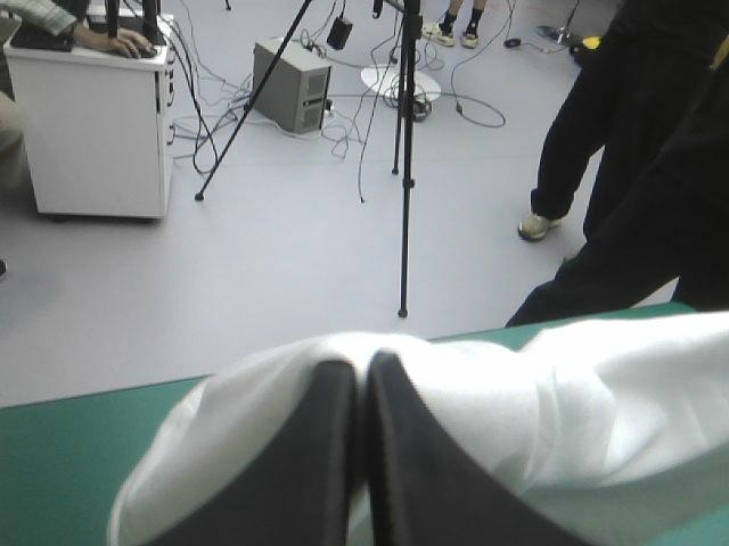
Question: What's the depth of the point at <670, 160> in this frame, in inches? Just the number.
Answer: 37.8

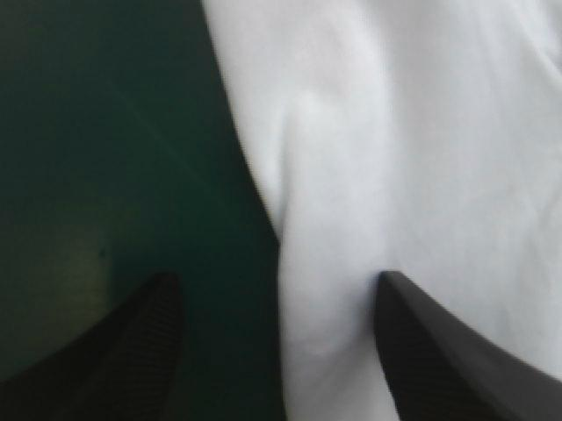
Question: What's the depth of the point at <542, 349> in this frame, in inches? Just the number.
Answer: 4.9

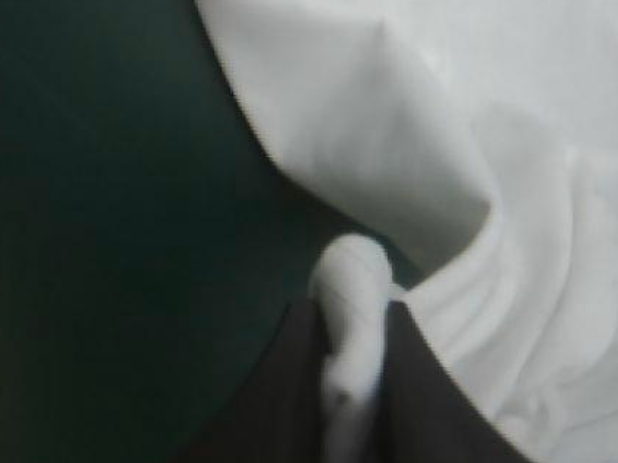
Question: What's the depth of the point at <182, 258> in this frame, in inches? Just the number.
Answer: 9.1

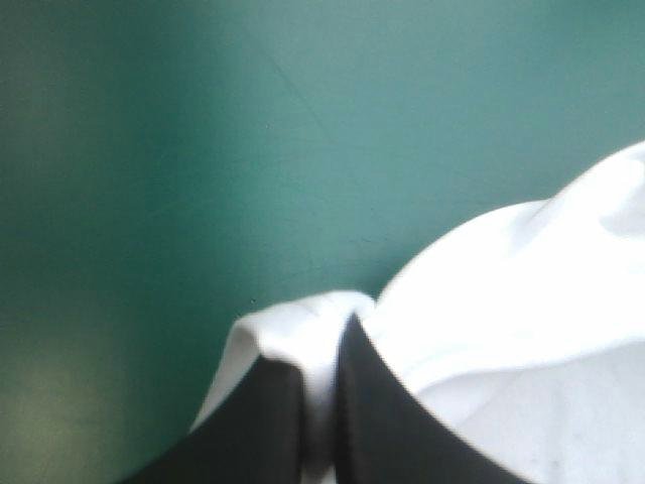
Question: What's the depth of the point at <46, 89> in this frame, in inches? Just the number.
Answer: 14.2

